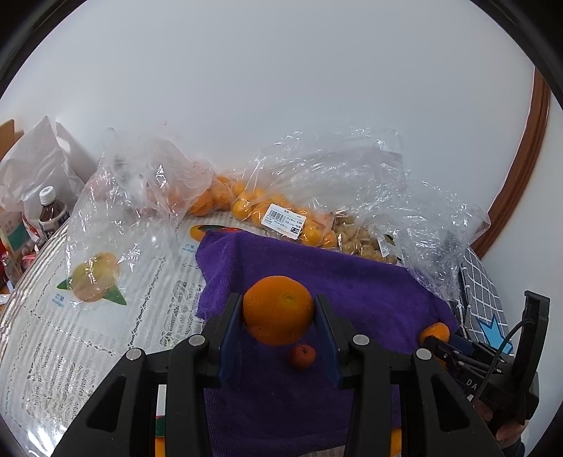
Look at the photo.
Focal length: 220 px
distance from camera to the spot at <356, 167>?
A. 683 mm
B. 345 mm
Answer:
B. 345 mm
Which is the more distant of the spot at <281, 362> and the spot at <376, 279>?
A. the spot at <281, 362>
B. the spot at <376, 279>
Answer:
B. the spot at <376, 279>
What's the front-to-back distance from the spot at <242, 282> to the spot at <350, 126>, relative to the camera?
A. 302 mm
B. 111 mm
C. 183 mm
Answer:
B. 111 mm
how far apart the spot at <356, 167> and the spot at <376, 279>
A. 126 mm
B. 300 mm
C. 194 mm
D. 463 mm
Answer:
C. 194 mm
Figure out whether the spot at <265, 208> or the spot at <164, 200> is nearer the camera.
A. the spot at <164, 200>
B. the spot at <265, 208>
Answer:
A. the spot at <164, 200>
What's the 3D distance the spot at <281, 362> to the spot at <265, 208>?
A. 220 mm
B. 408 mm
C. 118 mm
Answer:
A. 220 mm
How far is the spot at <350, 126> located from the spot at <242, 282>?
A. 316 mm
B. 1111 mm
C. 2081 mm
D. 593 mm
Answer:
A. 316 mm
